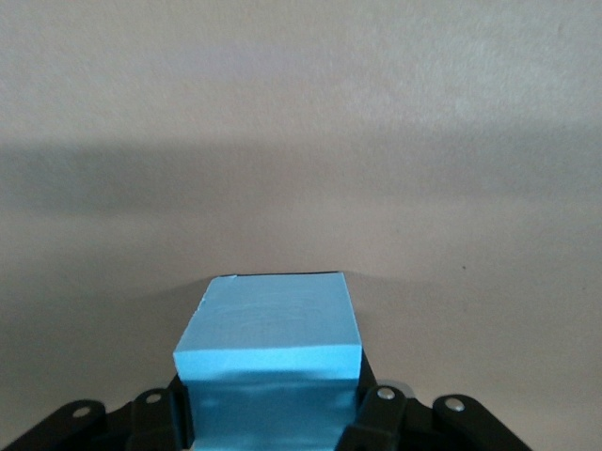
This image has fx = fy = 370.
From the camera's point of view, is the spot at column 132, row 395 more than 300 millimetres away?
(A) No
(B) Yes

A

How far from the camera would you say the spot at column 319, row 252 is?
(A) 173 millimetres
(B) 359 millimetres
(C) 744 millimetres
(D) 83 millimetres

A

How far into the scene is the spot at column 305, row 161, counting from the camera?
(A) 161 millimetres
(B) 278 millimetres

A

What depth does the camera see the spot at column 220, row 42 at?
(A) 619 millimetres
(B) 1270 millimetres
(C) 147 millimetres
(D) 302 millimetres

C

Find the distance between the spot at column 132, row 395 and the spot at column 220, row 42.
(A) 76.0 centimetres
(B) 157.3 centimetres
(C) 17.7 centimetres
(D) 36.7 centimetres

C

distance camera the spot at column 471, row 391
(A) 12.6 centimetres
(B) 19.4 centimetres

B

